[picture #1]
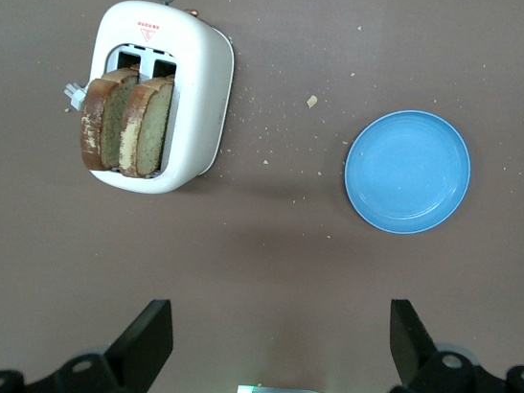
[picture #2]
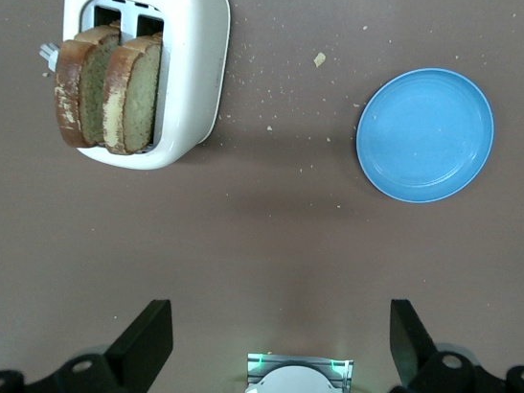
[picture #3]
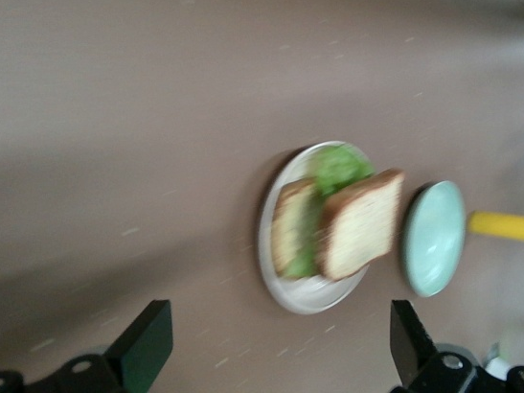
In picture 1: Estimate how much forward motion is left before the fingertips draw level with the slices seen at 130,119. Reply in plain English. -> Only counting the approach direction, the slices seen at 130,119 are forward of the fingertip plane by 20.4 cm.
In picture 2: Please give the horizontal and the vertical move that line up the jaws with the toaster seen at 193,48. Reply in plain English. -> Aligning the claw with the toaster seen at 193,48 in the gripper's own frame takes 10.3 cm left and 16.2 cm up.
